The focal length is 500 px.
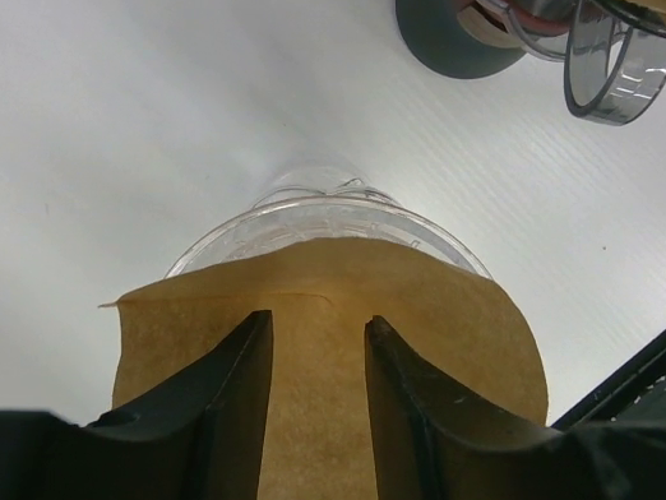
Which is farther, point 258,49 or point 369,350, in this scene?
point 258,49

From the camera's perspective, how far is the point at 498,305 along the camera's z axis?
12.5 centimetres

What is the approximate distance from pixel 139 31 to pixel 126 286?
166 mm

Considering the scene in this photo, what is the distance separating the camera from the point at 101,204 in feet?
1.074

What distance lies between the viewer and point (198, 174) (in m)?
0.325

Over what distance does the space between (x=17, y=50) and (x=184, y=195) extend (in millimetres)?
133

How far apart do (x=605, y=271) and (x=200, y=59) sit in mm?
305

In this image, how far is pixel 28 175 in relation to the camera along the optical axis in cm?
32.1

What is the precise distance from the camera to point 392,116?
0.320m

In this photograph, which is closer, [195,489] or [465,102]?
[195,489]

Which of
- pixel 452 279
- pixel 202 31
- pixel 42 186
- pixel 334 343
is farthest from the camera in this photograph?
pixel 42 186

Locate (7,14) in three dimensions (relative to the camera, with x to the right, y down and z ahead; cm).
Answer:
(-19.8, -14.3, 29.6)

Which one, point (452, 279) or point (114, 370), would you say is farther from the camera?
point (114, 370)

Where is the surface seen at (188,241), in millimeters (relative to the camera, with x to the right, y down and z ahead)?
(-99, -6, 335)

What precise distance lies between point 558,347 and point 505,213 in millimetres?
110

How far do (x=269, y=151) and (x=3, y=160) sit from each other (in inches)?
6.92

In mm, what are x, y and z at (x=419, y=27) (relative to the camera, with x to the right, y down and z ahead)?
(49, -127, 289)

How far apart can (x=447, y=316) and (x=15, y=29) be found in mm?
319

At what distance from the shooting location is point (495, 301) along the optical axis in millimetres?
125

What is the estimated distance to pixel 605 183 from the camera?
336 millimetres

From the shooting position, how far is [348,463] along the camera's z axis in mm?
159

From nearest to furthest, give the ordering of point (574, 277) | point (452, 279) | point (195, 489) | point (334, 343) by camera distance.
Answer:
point (195, 489) → point (452, 279) → point (334, 343) → point (574, 277)

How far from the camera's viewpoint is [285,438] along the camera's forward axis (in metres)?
0.160
